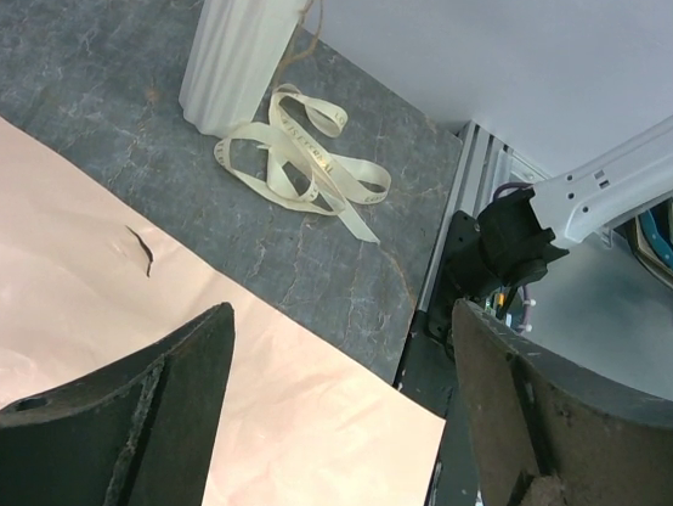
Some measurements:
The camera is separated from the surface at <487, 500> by 115mm.
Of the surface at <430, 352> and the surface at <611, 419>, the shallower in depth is the surface at <611, 419>.
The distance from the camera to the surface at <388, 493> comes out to 420mm.
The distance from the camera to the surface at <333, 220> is 546mm.
